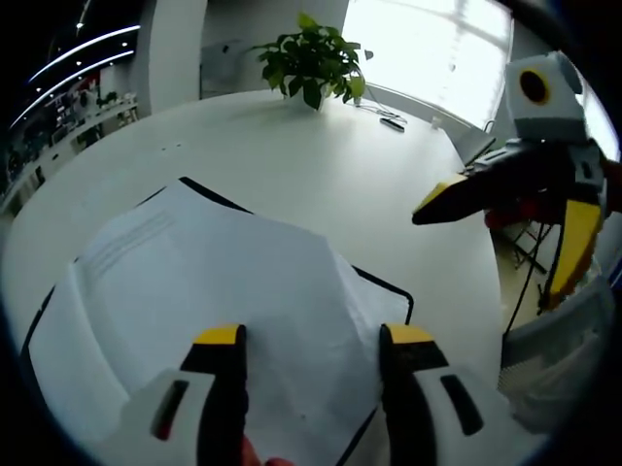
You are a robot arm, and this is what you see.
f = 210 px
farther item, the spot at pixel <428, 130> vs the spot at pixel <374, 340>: The spot at pixel <428, 130>
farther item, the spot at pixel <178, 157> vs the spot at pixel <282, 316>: The spot at pixel <178, 157>
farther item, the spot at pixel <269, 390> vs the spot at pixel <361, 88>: The spot at pixel <361, 88>
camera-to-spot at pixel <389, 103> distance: 170.0cm
